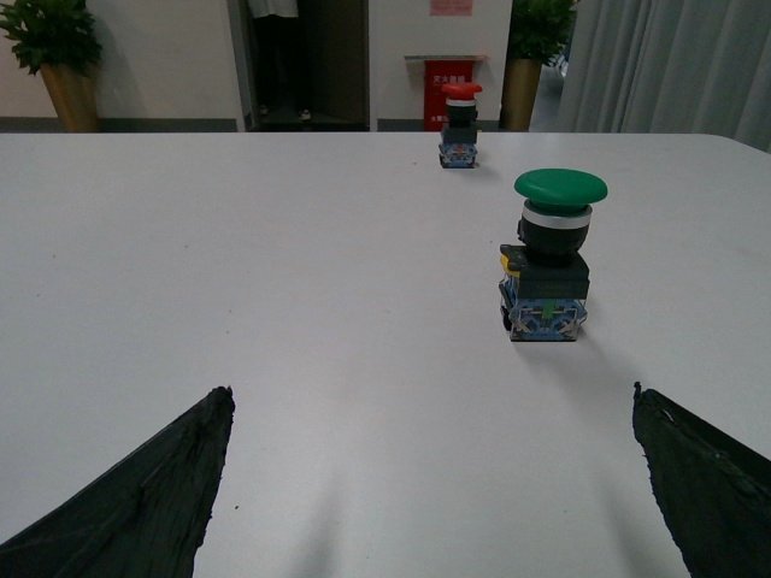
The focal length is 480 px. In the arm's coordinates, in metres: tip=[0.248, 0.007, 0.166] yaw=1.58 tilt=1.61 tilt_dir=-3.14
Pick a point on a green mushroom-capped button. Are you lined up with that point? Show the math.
Green mushroom-capped button: at (552, 258)
Spot straight below the gripper: below the image
Offset right in the image ≈ 0.067 m
Offset up in the image ≈ 0.123 m
Image right, in the arm's axes = (cos(yaw), sin(yaw)) = (cos(1.58), sin(1.58)) = (-0.009, 1.000)
Image up, in the arm's axes = (-sin(yaw), cos(yaw)) = (-1.000, -0.009)
Move = offset right × image right + offset up × image up = 0.067 × (-0.009, 1.000) + 0.123 × (-1.000, -0.009) = (-0.124, 0.066) m
Target = tip + move = (0.248, 0.007) + (-0.124, 0.066) = (0.124, 0.073) m
Length of the move = √((-0.124)² + 0.066²) = 0.140 m
Lined up (within 0.02 m)? 0.140 ≥ 0.02, so no
